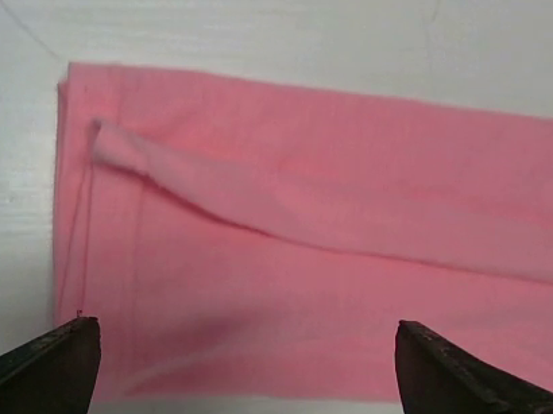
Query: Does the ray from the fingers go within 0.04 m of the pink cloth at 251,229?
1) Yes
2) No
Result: 2) No
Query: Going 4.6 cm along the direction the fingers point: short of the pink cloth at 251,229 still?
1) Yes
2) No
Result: 1) Yes
